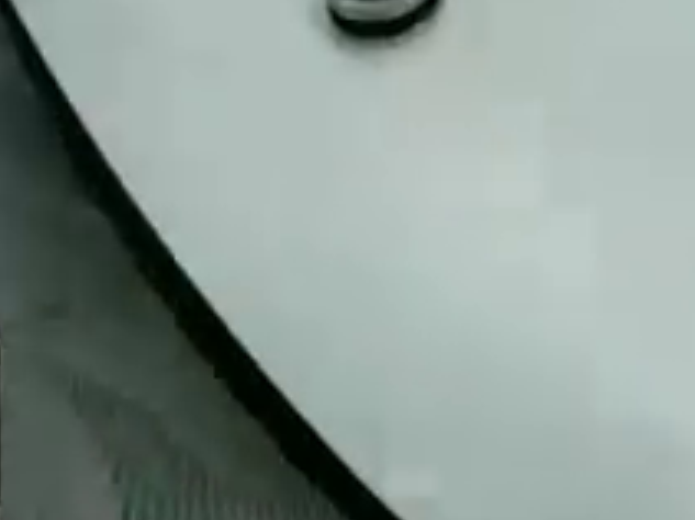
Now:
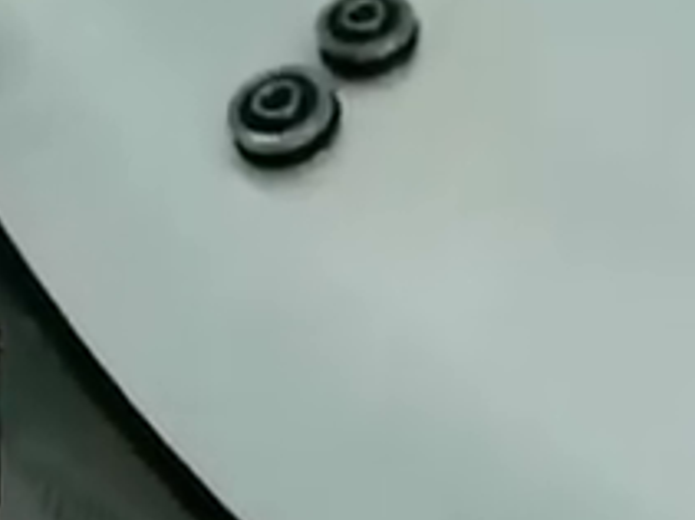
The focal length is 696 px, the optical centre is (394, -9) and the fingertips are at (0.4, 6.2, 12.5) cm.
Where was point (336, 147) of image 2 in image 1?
[438, 18]
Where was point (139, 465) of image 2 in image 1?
[203, 366]
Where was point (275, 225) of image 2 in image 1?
[369, 100]
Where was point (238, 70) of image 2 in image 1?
out of view
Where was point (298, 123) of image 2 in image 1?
out of view
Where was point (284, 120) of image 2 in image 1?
out of view
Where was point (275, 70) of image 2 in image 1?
out of view
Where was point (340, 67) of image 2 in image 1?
out of view
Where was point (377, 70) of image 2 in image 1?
out of view
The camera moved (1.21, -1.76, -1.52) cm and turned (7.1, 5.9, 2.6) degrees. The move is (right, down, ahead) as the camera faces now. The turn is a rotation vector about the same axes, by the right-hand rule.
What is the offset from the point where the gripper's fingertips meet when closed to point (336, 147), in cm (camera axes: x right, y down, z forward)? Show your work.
In image 1: (438, 18)
Lens distortion: too large to triangulate
Depth ≈ 26.2 cm
Right of the camera = (x - centre x) * depth / focal length = (336 - 394) * 26.2 / 696 = -2.2 cm
Down from the camera = (y - centre y) * depth / focal length = (147 - (-9)) * 26.2 / 696 = 5.9 cm
From the fingertips = (right, down, depth) - fingertips = (-2.2, 5.9, 26.2) - (0.4, 6.2, 12.5) = (-2.6, -0.3, 13.7) cm
If I closed now, would that point be between the fingertips? no
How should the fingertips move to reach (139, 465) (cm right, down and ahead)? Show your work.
In image 1: (203, 366)
Lens distortion: too large to triangulate
Depth ≈ 17.6 cm
Right of the camera ≈ -8.2 cm
Down from the camera ≈ 15.4 cm
From the fingertips = (right, down, depth) - fingertips = (-8.2, 15.4, 17.6) - (0.4, 6.2, 12.5) = (-8.6, 9.2, 5.1) cm
If I closed now, would that point be between the fingertips? no
